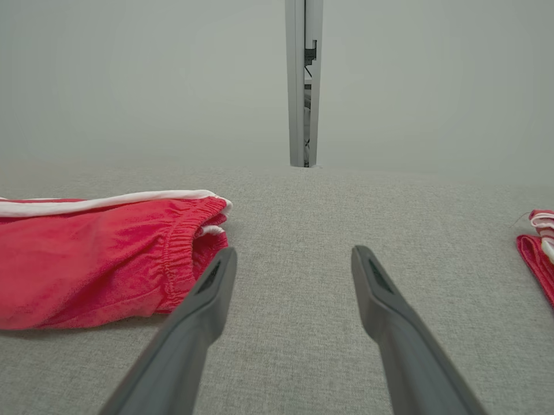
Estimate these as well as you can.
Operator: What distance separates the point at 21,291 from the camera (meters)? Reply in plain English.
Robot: The distance between the lens and the point at 21,291 is 0.181 meters.
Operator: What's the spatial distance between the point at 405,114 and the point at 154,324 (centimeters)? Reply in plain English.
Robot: Between the point at 405,114 and the point at 154,324, the distance is 62.1 centimeters.
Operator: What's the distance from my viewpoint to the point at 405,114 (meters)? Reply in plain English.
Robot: Seen from the camera, the point at 405,114 lies at a depth of 0.613 meters.
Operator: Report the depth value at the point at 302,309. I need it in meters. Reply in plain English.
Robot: The distance between the lens and the point at 302,309 is 0.189 meters.
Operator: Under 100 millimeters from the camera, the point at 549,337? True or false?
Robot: False.
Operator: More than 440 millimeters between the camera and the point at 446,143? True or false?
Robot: True.
